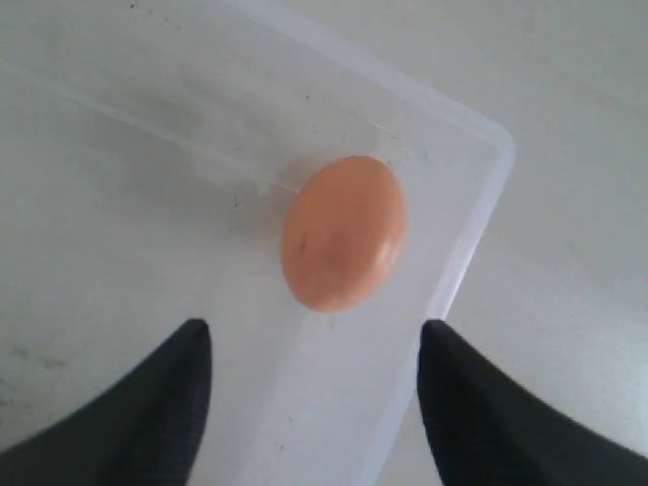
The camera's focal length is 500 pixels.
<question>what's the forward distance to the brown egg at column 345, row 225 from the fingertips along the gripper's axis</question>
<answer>4.8 cm.</answer>
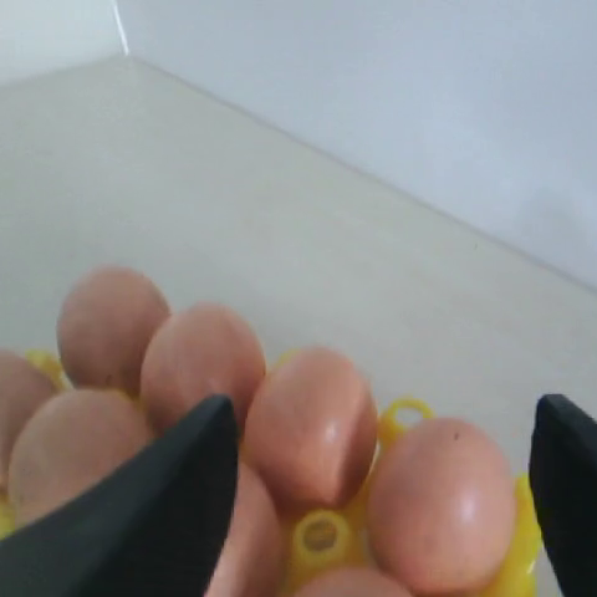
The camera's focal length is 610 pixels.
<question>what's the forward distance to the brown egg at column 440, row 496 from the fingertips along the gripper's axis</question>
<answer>3.2 cm.</answer>
